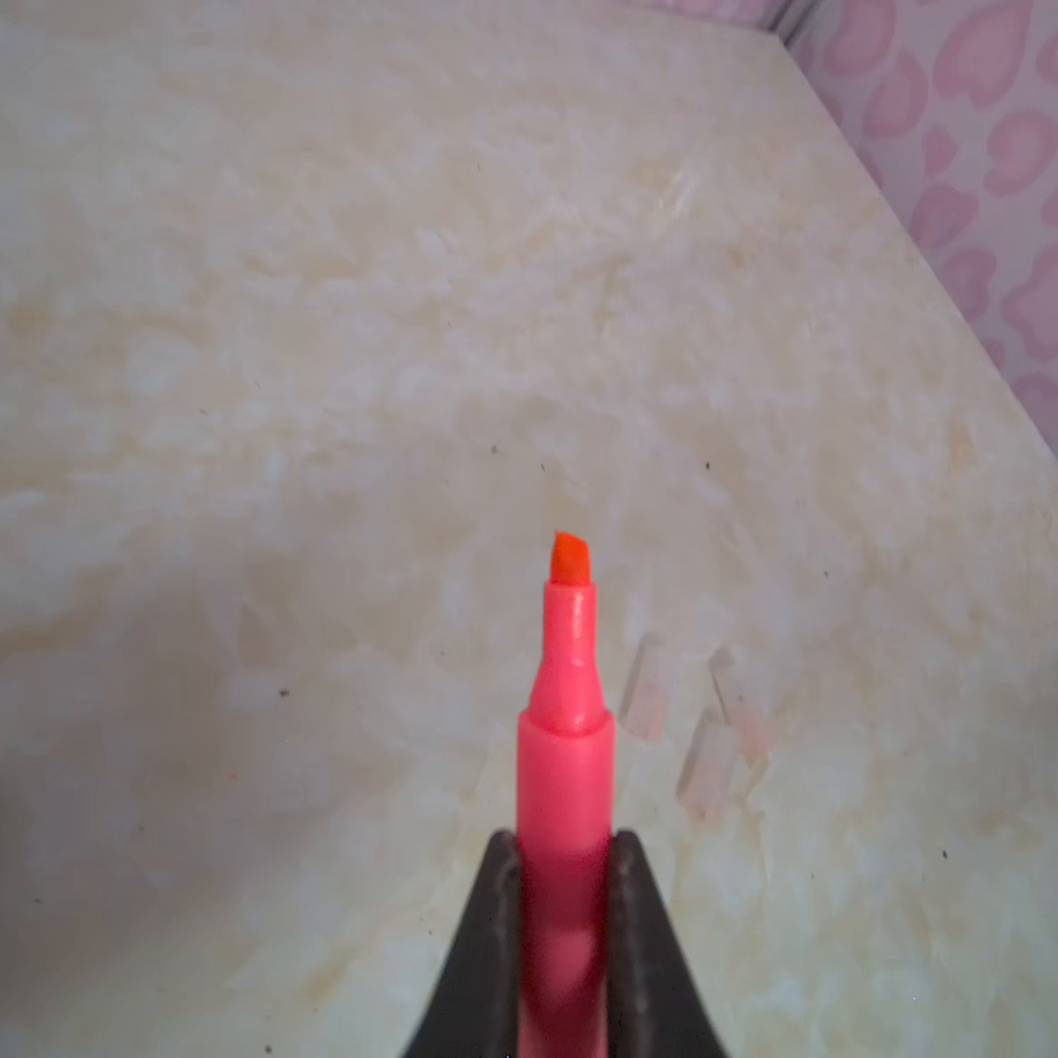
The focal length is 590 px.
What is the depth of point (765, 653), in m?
0.292
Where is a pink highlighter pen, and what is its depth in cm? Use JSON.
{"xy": [567, 729], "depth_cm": 8.5}
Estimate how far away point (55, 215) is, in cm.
23.2
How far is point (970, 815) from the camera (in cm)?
30.7
